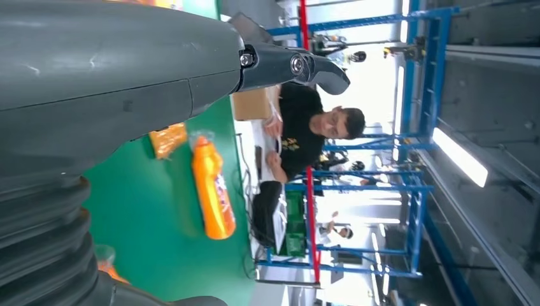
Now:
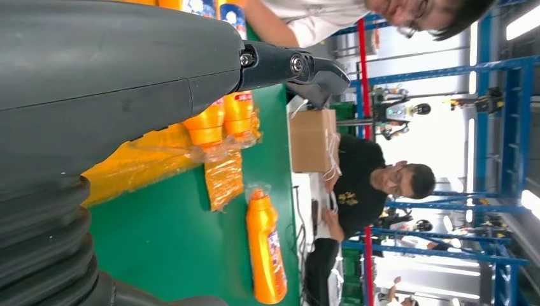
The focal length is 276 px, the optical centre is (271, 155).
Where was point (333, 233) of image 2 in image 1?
[277, 176]
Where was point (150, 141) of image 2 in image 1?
hidden
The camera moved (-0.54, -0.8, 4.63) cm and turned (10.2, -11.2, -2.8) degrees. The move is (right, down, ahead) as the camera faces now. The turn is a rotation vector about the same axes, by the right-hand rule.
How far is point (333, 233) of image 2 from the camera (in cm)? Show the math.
In image 1: (277, 176)
Lens distortion: small
With the camera's turn undone = (277, 176) rotated by (-10.2, 11.2, 2.8) degrees = (331, 230)
Shift in y = 230 - 233 = -3 px, too small to triangulate
Depth by eye ≈ 140.6 cm
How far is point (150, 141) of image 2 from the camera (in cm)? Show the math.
In image 1: hidden, so can't triangulate
Depth by eye ≈ 41.4 cm
